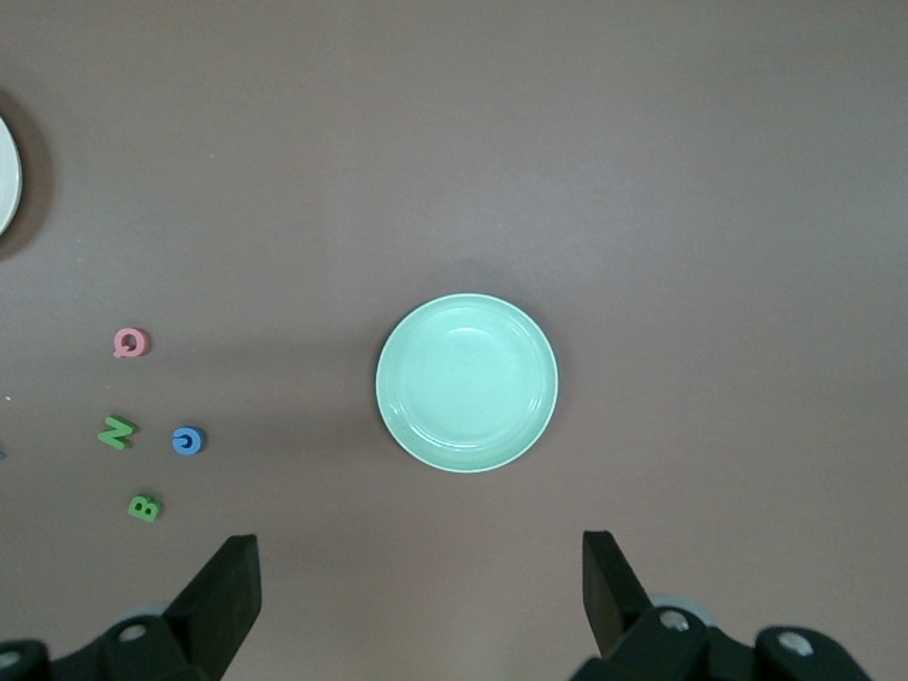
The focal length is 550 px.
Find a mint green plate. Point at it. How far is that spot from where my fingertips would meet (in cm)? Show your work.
Where the fingertips would meet: at (421, 542), depth ≈ 16.4 cm
Mint green plate: at (468, 369), depth ≈ 61.5 cm
Forward = object depth − fingertip depth = 61.5 − 16.4 = 45.1 cm
Right of the fingertips ≈ 2.4 cm
Down from the fingertips ≈ -3.0 cm
Straight-line distance = √(forward² + right² + down²) = √(45.1² + 2.4² + (-3.0)²) = 45.3 cm
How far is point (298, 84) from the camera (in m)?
0.576
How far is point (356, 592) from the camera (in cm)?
64.3
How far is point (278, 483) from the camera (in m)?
0.625
